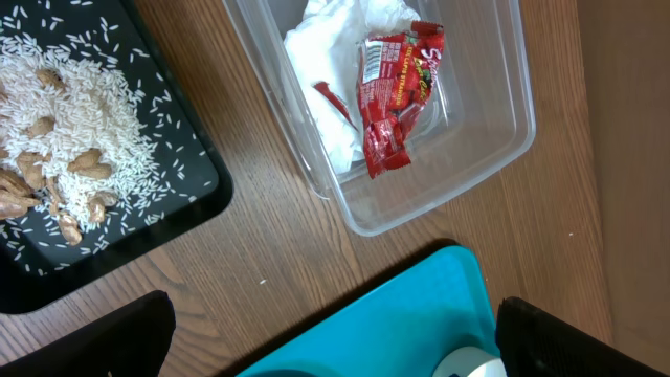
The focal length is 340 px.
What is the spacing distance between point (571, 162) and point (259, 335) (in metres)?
0.461

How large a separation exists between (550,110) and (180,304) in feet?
1.582

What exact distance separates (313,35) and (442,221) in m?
0.257

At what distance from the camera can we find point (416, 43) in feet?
0.853

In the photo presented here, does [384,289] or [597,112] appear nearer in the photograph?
[384,289]

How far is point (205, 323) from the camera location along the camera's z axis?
32.9 cm

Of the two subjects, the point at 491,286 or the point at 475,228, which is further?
the point at 491,286

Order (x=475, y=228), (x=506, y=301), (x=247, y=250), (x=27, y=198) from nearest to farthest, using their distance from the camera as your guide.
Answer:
(x=506, y=301) → (x=27, y=198) → (x=247, y=250) → (x=475, y=228)

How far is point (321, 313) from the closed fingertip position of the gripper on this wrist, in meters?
0.298

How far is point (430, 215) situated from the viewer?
1.308 feet

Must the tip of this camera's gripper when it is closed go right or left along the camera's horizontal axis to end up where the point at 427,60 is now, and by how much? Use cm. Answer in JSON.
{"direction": "right", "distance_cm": 7.3}

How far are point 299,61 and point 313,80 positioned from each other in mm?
19

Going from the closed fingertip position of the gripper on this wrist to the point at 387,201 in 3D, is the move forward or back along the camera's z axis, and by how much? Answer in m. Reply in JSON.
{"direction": "forward", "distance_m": 0.202}

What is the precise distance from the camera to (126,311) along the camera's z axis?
7.7cm

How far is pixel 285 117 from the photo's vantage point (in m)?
0.312

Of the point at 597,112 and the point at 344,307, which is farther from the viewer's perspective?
the point at 597,112

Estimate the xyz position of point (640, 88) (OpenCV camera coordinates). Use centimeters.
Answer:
(35.7, -11.9, 39.6)

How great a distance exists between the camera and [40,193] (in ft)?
0.827

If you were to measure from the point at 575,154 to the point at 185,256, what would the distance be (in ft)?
1.657

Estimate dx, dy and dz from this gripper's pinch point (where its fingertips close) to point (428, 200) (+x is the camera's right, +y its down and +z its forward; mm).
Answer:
(74, -25, 177)

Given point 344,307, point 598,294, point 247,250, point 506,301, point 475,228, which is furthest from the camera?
point 598,294

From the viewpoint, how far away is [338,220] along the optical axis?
357 millimetres

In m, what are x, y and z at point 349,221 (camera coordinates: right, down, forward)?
(0.009, 0.023, 0.251)

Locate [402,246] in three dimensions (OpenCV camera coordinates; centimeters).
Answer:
(7.6, 6.5, 39.3)

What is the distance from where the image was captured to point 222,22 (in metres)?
0.277

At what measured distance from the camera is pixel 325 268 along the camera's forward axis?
14.30 inches

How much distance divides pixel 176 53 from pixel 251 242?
0.176m
